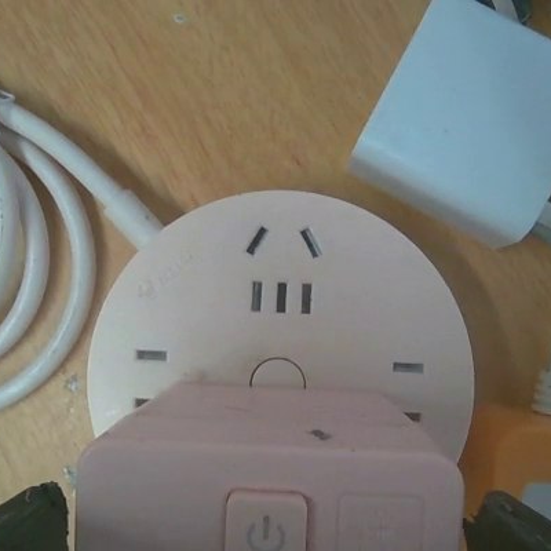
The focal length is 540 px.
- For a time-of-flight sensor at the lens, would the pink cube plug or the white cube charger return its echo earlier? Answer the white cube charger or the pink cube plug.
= the pink cube plug
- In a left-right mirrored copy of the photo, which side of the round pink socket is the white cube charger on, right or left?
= left
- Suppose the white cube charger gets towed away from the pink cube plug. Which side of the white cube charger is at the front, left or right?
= right
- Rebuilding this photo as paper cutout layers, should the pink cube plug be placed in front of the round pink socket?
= yes
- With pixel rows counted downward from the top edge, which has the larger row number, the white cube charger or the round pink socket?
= the round pink socket
